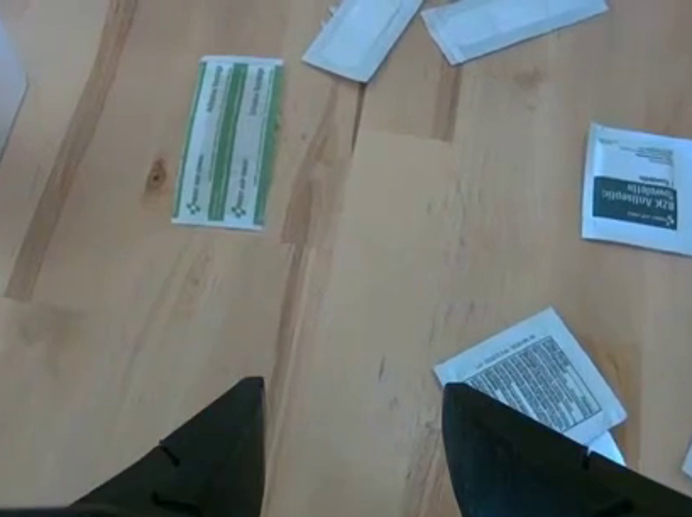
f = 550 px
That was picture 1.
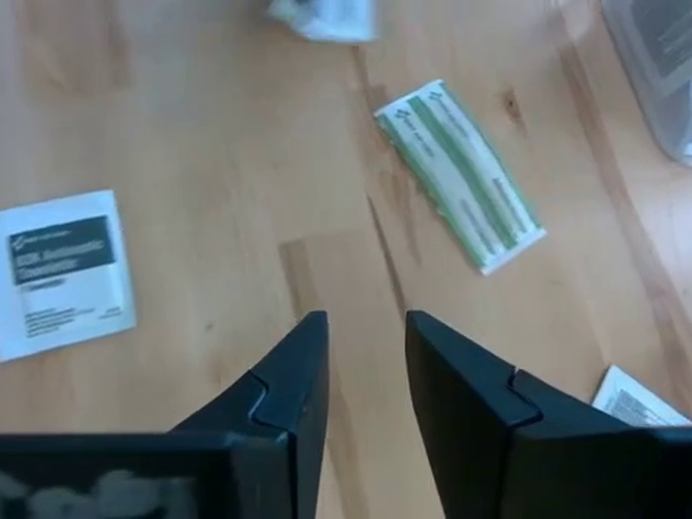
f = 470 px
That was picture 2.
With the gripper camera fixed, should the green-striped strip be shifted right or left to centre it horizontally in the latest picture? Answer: left
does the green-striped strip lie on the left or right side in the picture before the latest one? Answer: left
